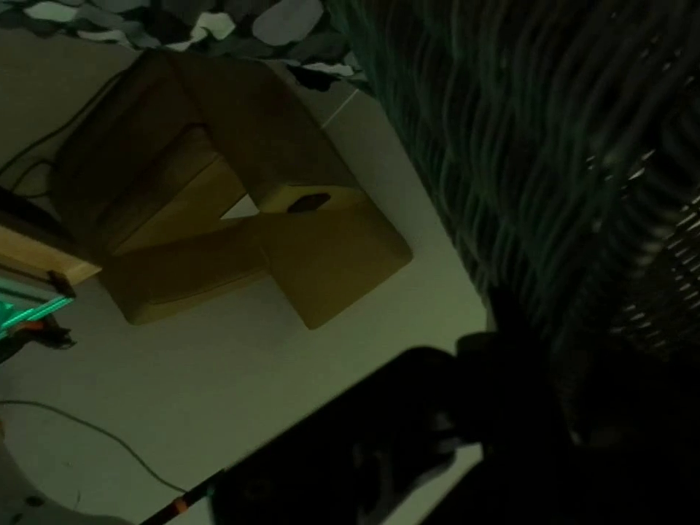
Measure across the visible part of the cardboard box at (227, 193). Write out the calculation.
True span ≈ 97.6 cm
Edge pixels: (103, 286), (319, 126)
Span in the image = sqrt((319 - 103)^2 + (286 - 126)^2) = 269 px
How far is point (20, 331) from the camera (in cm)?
75.8
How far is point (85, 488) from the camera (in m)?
1.832
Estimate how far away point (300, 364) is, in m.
2.481
